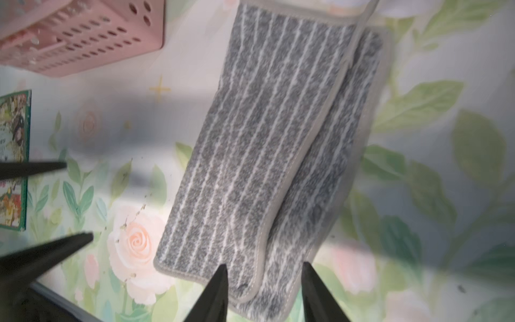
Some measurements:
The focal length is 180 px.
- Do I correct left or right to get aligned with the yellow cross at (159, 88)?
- Left
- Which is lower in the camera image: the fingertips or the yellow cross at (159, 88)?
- The fingertips
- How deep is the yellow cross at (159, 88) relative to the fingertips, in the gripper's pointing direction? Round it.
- 17 centimeters
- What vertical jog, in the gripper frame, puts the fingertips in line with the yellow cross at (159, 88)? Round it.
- 7 centimeters up
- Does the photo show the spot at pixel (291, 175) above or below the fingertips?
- Above
